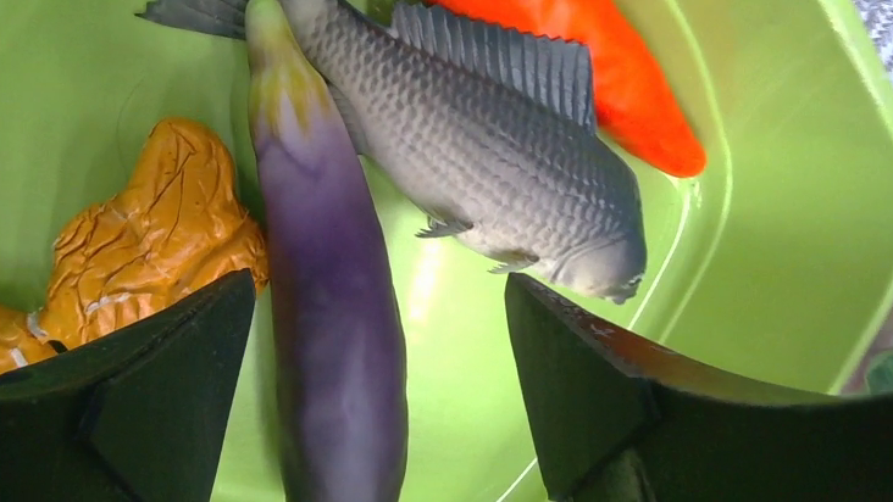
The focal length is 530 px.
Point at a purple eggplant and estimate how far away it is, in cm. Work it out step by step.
Position in the image: (340, 342)
Endpoints: (269, 253), (384, 242)
Size in the image = √((384 − 269)² + (253 − 242)²) = 116 px
Actual size ≈ 3.7 cm
Depth = focal length × actual size ÷ size in the image = 530 × 3.7 ÷ 116 = 16.9 cm
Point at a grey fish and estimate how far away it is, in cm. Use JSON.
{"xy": [462, 93], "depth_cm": 16.5}
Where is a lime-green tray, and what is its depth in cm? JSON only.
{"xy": [25, 82], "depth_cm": 14.8}
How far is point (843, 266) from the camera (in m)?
0.215
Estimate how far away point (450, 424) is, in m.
0.246
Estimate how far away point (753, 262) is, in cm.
24.2
